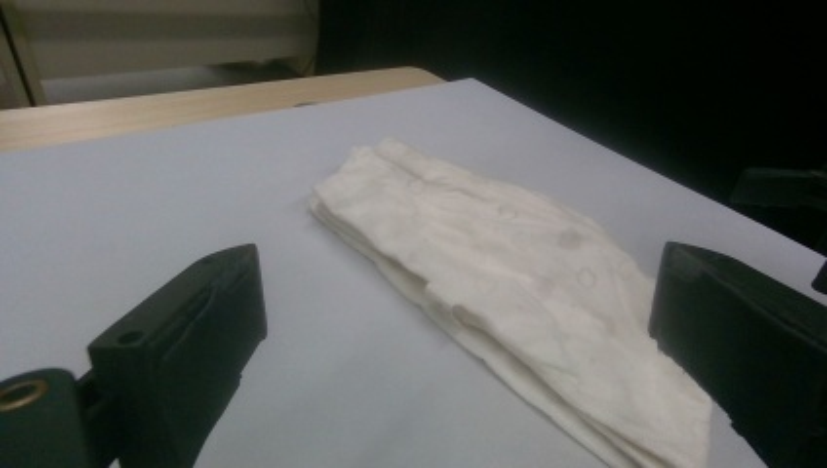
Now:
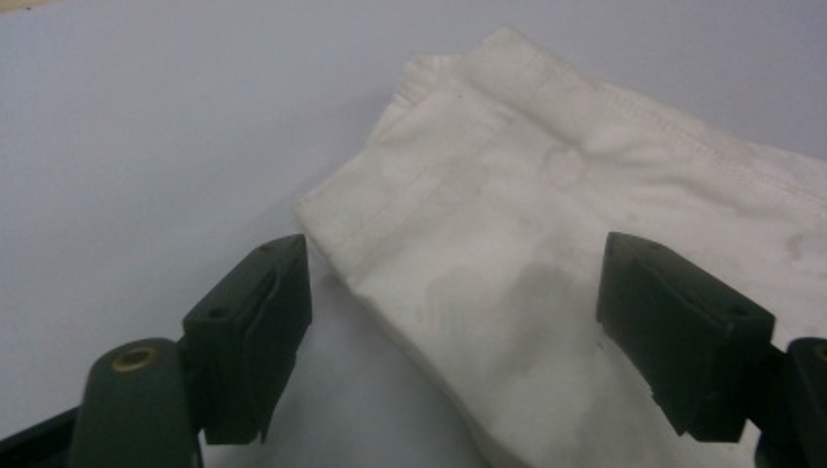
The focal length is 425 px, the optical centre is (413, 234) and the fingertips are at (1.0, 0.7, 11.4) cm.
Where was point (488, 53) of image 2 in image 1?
[384, 145]
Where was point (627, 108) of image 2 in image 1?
[440, 166]
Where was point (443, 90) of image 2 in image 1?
[366, 157]
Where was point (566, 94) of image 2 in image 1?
[415, 160]
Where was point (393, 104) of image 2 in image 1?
[344, 157]
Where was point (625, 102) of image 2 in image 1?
[439, 164]
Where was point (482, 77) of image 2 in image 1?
[381, 152]
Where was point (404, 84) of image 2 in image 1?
[351, 154]
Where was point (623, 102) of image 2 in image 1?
[438, 164]
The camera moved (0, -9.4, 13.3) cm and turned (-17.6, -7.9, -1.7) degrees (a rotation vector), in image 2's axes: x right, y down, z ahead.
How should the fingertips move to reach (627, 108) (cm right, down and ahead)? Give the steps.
Match in image 1: (440, 166)
Lens distortion: small
Corrected for the turn = (440, 166) rotated by (17.6, 7.9, 1.7) degrees = (511, 19)
Disparity in x = 511 − 627 = -116 px
Pixels from centre = 511 − 413 = 98 px
Depth = (focal length × move right − pixels from centre × move ahead) ÷ disparity = (425 × 0 − 98 × 13.3) ÷ (-116) = (0 − 1303.4) ÷ (-116) = -1303.4 ÷ (-116) = 11.2 cm
Right of the camera = (x − centre x) × depth ÷ focal length = (627 − 413) × 11.2 ÷ 425 = 5.6 cm
Down from the camera = (y − centre y) × depth ÷ focal length = (108 − 234) × 11.2 ÷ 425 = -3.3 cm
Offset = (right, down, depth) − fingertips = (5.6, -3.3, 11.2) − (1.0, 0.7, 11.4) = (4.6, -4.0, -0.2) cm
Between the fingers? no
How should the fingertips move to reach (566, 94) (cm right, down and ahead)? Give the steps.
Match in image 1: (415, 160)
Lens distortion: small
Corrected for the turn = (415, 160) rotated by (17.6, 7.9, 1.7) degrees = (483, 12)
Disparity in x = 483 − 566 = -83 px
Pixels from centre = 483 − 413 = 70 px
Depth = (focal length × move right − pixels from centre × move ahead) ÷ disparity = (425 × 0 − 70 × 13.3) ÷ (-83) = (0 − 931) ÷ (-83) = -931 ÷ (-83) = 11.2 cm
Right of the camera = (x − centre x) × depth ÷ focal length = (566 − 413) × 11.2 ÷ 425 = 4.0 cm
Down from the camera = (y − centre y) × depth ÷ focal length = (94 − 234) × 11.2 ÷ 425 = -3.7 cm
Offset = (right, down, depth) − fingertips = (4.0, -3.7, 11.2) − (1.0, 0.7, 11.4) = (3.0, -4.4, -0.2) cm
Between the fingers? no
